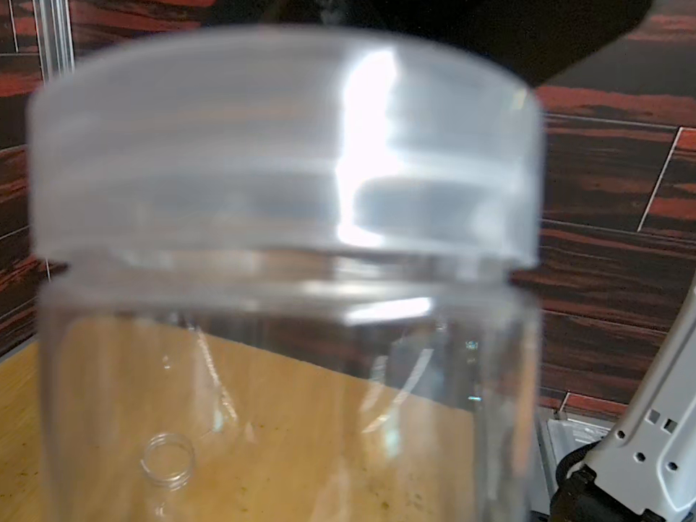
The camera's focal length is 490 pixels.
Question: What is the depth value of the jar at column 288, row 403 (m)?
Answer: 0.060m.

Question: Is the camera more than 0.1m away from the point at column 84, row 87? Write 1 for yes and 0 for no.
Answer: 0

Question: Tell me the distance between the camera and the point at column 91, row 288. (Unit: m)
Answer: 0.063m.

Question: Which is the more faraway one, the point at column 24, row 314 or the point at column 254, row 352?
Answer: The point at column 24, row 314.

